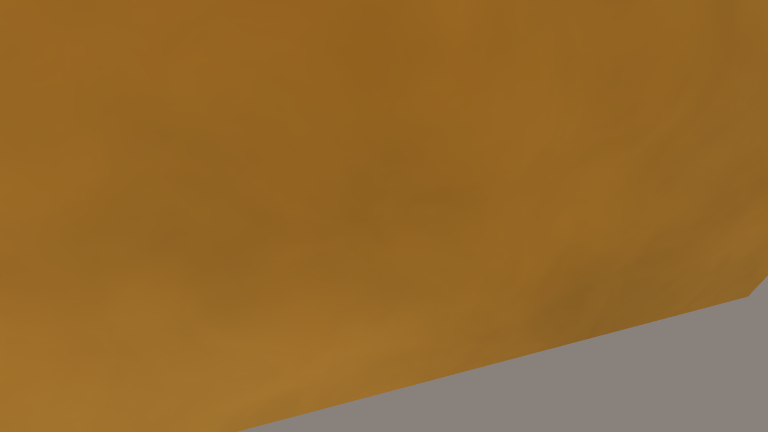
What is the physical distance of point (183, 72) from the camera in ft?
1.643

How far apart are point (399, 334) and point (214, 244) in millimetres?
568

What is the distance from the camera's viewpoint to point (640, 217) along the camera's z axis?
1058mm

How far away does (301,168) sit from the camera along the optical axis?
0.637m

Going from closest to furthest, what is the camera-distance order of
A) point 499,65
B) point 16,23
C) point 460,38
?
1. point 16,23
2. point 460,38
3. point 499,65

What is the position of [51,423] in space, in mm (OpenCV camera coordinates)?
(-728, 455, 792)

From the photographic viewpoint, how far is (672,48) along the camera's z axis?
744mm

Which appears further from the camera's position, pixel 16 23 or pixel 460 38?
pixel 460 38

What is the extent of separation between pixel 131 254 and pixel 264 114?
0.344m

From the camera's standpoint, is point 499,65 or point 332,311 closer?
point 499,65

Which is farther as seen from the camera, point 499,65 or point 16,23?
point 499,65

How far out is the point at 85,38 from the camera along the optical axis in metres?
0.449

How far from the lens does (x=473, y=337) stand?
114.6 centimetres

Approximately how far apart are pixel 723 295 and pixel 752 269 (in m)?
0.156

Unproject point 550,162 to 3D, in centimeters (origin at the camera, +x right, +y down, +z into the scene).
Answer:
(37.7, -12.1, 81.8)

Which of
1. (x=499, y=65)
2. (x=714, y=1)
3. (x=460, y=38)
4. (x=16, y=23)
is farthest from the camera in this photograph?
(x=714, y=1)

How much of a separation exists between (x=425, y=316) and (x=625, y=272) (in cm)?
73.6

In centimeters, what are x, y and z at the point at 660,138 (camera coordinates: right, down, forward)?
(68.0, -19.1, 88.9)

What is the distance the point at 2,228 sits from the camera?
54.1 cm

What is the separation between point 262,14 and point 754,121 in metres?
1.253

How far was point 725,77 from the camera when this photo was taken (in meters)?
0.840

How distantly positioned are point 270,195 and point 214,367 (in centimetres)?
48.6

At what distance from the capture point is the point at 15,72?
44.6 cm
